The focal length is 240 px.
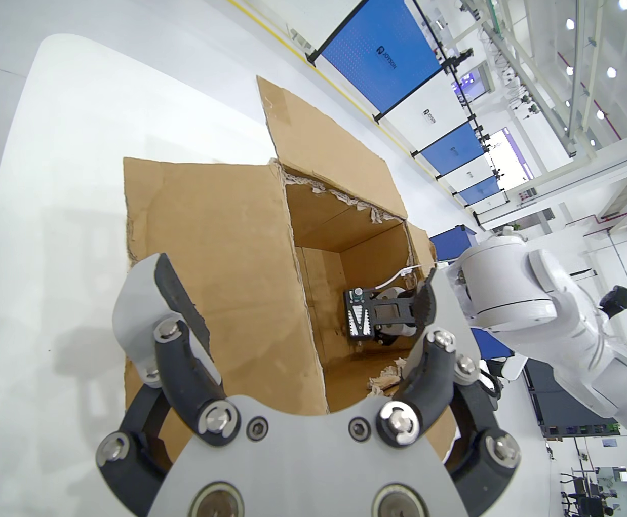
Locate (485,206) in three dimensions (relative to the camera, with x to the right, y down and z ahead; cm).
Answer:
(413.4, -124.2, 576.0)

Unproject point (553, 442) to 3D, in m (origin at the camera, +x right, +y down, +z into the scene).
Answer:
(4.650, 3.537, 4.150)

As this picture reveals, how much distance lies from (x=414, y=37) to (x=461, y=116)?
170.6 cm

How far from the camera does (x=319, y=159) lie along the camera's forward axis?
280 mm

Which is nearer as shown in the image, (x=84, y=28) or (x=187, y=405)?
(x=187, y=405)

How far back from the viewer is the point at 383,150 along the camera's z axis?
11.200ft

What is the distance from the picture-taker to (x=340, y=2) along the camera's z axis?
229.1cm

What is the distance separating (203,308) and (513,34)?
25.351ft

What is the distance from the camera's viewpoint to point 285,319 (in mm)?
173

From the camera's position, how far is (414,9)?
231.4 cm

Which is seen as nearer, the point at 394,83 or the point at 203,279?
the point at 203,279

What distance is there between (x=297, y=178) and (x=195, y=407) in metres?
0.227

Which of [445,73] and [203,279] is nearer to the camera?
[203,279]

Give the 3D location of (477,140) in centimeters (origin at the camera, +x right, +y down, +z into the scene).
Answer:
(295.1, -212.8, 429.8)

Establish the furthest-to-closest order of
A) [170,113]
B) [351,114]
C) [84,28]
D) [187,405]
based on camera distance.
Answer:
[351,114] → [84,28] → [170,113] → [187,405]

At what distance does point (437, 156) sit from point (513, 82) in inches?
108.12

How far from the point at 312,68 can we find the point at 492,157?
15.348ft

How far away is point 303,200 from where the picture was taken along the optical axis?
0.961 feet

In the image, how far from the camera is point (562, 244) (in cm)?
511.5

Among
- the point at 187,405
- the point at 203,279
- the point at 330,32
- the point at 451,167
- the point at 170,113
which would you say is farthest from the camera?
the point at 451,167

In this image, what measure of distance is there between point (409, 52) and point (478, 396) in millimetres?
3807

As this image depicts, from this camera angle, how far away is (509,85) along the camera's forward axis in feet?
16.428

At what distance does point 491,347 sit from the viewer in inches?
41.04
